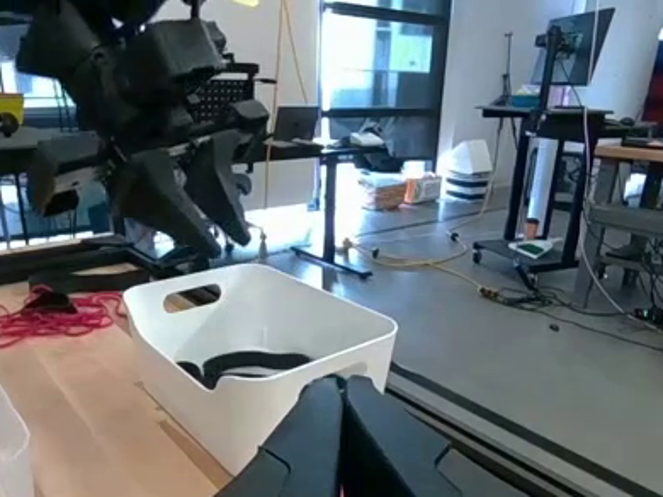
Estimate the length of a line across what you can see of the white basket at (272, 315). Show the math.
Actual size ≈ 16.0 cm
Opposite edges: (155, 397), (332, 295)
Size in pixels = √((332 − 155)² + (397 − 295)²) = 204 px
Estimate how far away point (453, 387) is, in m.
2.243
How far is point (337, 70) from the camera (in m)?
4.684
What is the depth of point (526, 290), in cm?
328.1
